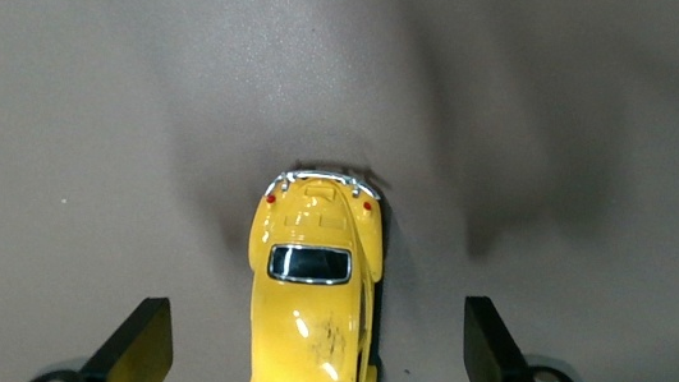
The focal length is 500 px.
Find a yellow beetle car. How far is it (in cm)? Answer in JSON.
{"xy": [316, 248], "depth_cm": 15.2}
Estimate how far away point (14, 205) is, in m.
0.191
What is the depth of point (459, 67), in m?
0.165
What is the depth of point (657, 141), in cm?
16.4
